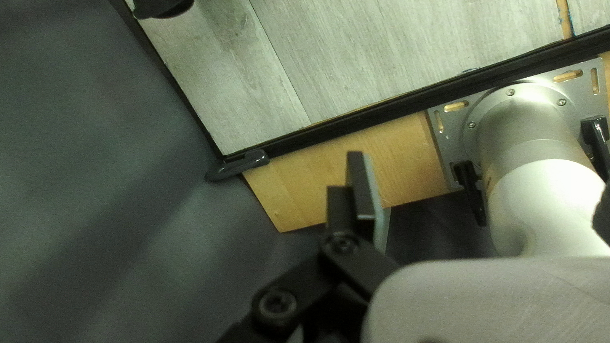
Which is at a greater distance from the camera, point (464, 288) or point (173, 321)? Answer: The more distant is point (173, 321).
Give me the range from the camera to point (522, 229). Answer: 29.4 cm from the camera.
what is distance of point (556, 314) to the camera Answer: The depth is 6.9 cm.
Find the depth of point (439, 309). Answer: Around 7.2 cm.
